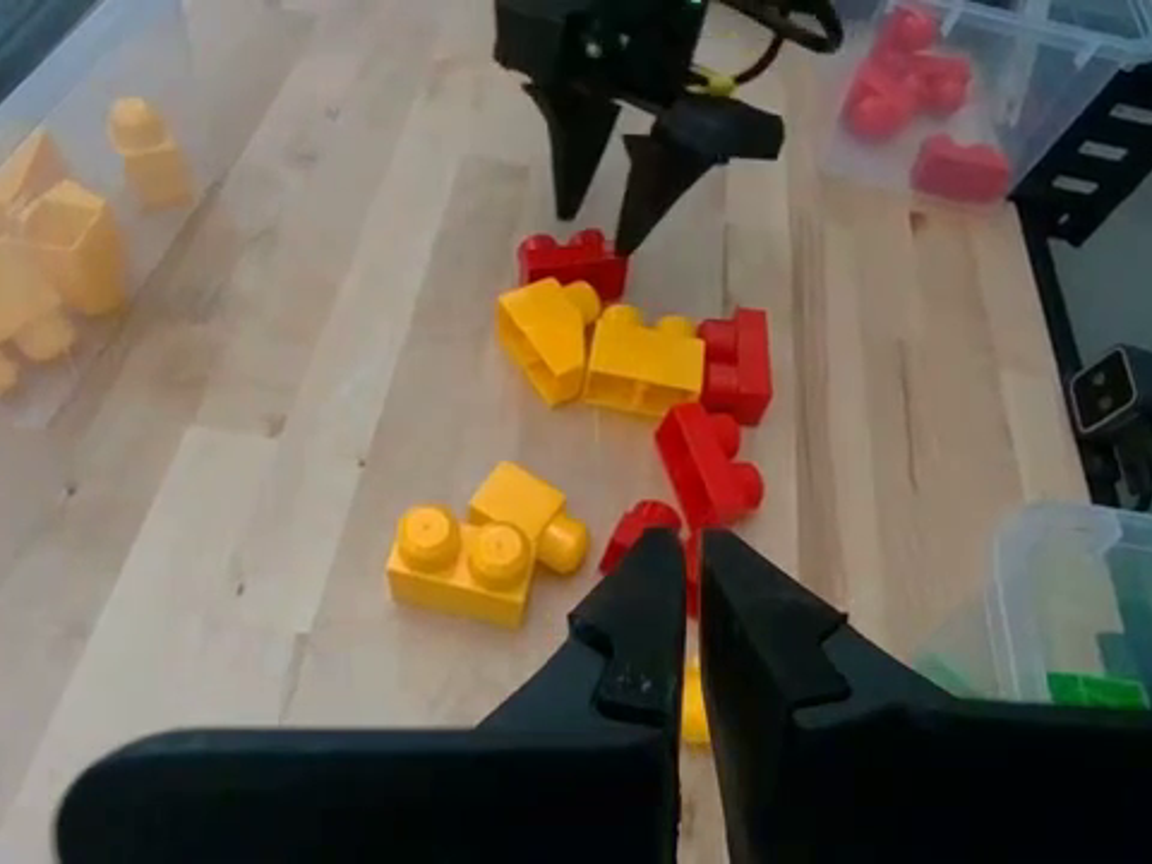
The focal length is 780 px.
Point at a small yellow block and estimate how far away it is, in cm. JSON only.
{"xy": [646, 361], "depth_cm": 43.2}
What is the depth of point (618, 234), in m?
0.44
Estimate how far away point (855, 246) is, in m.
0.55
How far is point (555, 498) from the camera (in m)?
0.38
